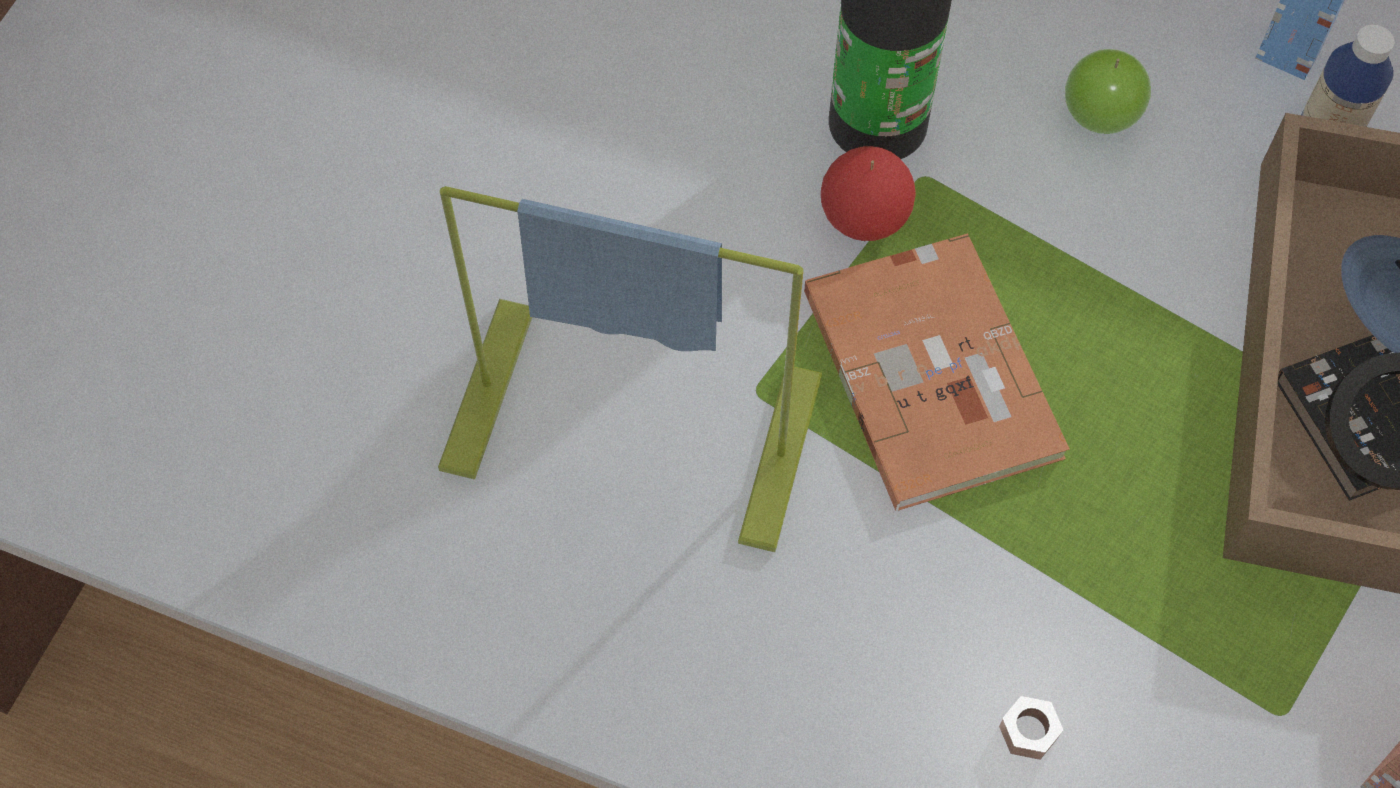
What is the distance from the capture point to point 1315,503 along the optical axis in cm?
142.9

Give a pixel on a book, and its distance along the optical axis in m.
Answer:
(934, 372), 1.466 m

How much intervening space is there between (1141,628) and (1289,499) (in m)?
0.167

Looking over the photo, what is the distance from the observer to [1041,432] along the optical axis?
144.1 cm

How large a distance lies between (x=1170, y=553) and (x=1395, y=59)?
54.8cm

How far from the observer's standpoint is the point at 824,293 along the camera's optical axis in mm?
1500

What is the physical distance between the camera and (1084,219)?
1.556 m

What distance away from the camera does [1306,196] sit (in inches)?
61.56

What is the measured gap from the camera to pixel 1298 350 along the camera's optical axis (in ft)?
4.899

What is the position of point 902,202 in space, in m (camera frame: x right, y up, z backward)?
(0.167, 0.158, -1.496)

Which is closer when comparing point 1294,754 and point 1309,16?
point 1294,754

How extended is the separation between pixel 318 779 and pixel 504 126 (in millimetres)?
869

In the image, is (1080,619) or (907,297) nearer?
(1080,619)

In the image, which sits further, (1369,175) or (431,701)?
(1369,175)

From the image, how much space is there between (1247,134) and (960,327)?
0.340 metres

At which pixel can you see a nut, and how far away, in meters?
(1040, 714), 1.340 meters

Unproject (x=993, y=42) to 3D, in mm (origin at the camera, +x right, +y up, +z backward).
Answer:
(266, 319, -1645)

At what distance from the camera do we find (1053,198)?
1566 millimetres

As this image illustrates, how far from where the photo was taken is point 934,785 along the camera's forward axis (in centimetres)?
132.8
